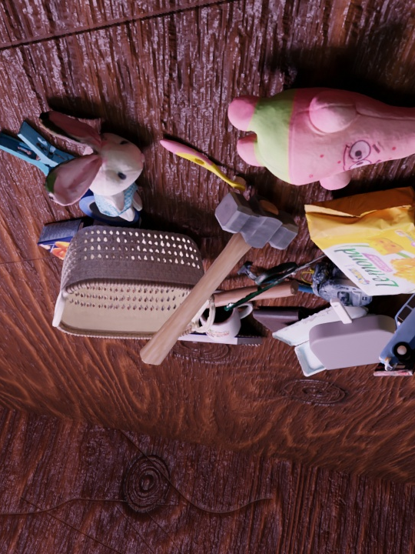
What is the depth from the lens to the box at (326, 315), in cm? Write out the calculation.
Opposite edges: (286, 343), (367, 308)
Actual size parallel to the image plane ≈ 17.0 cm
Size in the image = √((367 − 286)² + (343 − 308)²) = 88 px
Focal length ≈ 710 px
Distance from the camera = focal length × actual size / size in the image = 710 × 17.0 / 88 = 137.2 cm
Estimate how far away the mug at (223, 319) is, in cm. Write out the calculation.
Opposite edges: (241, 289), (217, 342)
Actual size parallel to the image plane ≈ 11.5 cm
Size in the image = √((241 − 217)² + (342 − 289)²) = 58 px
Distance from the camera = focal length × actual size / size in the image = 710 × 11.5 / 58 = 140.8 cm
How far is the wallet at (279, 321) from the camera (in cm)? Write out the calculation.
Opposite edges: (251, 314), (307, 314)
Actual size parallel to the image plane ≈ 11.3 cm
Size in the image = 307 − 251 = 56 px
Distance from the camera = focal length × actual size / size in the image = 710 × 11.3 / 56 = 143.3 cm
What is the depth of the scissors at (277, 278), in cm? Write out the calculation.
Opposite edges: (224, 308), (326, 256)
Actual size parallel to the image plane ≈ 17.5 cm
Size in the image = √((326 − 224)² + (308 − 256)²) = 114 px
Distance from the camera = focal length × actual size / size in the image = 710 × 17.5 / 114 = 109.0 cm
